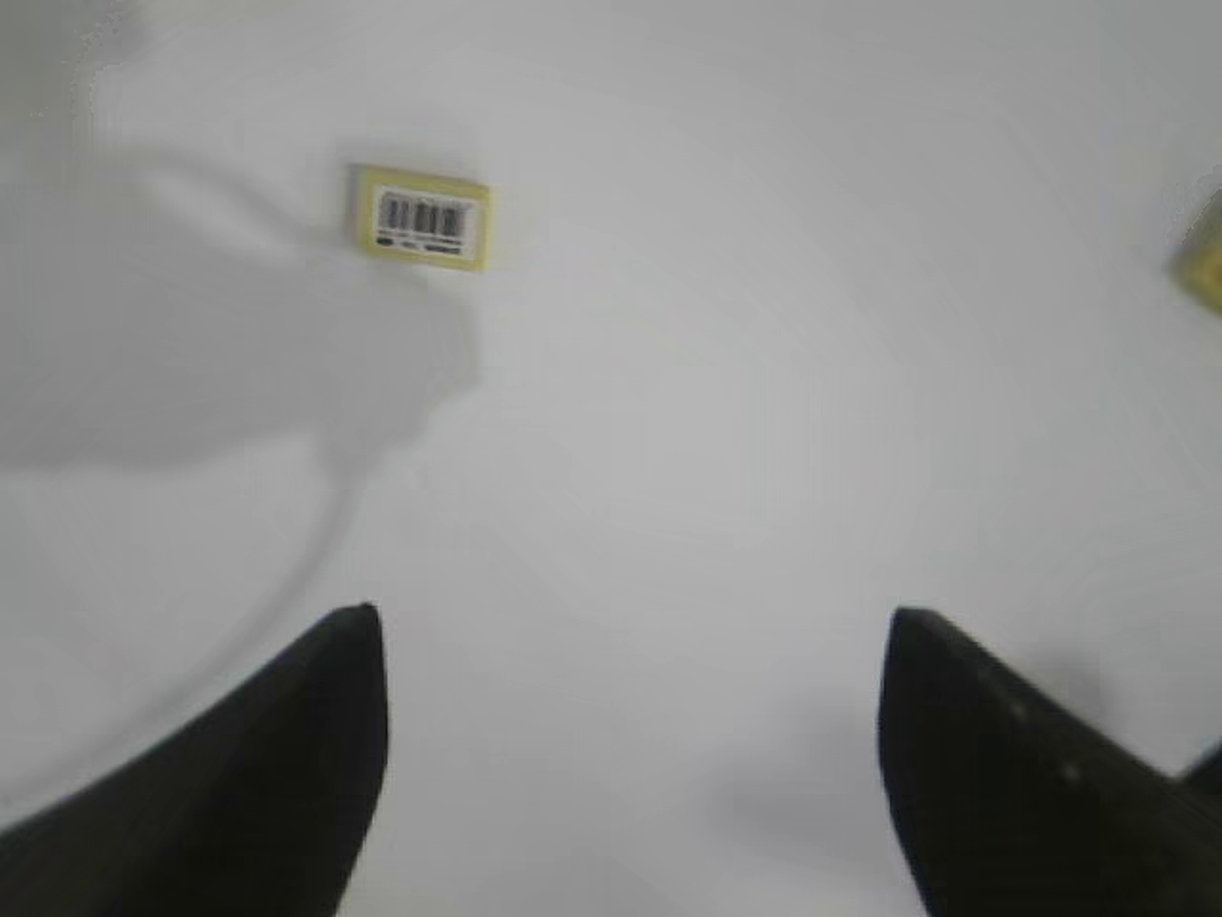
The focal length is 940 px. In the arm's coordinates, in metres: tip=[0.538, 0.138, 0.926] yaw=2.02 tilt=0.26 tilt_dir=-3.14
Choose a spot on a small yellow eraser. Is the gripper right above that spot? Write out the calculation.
Small yellow eraser: at (413, 218)
Going straight down, the gripper lands at: (565, 480)
Gap right in the picture ≈ -0.039 m
Gap up in the picture ≈ 0.070 m
Picture right, in the arm's axes = (cos(yaw), sin(yaw)) = (cos(2.02), sin(2.02)) = (-0.434, 0.901)
Picture up, in the arm's axes = (-sin(yaw), cos(yaw)) = (-0.901, -0.434)
Move = gap right * picture right + gap up * picture up = -0.039 * (-0.434, 0.901) + 0.070 * (-0.901, -0.434) = (-0.046, -0.066) m
New position = tip + move = (0.538, 0.138) + (-0.046, -0.066) = (0.492, 0.072) m
Length of the move = sqrt((-0.046)^2 + (-0.066)^2) = 0.080 m
Lined up (within 0.02 m)? 0.080 >= 0.02, so no
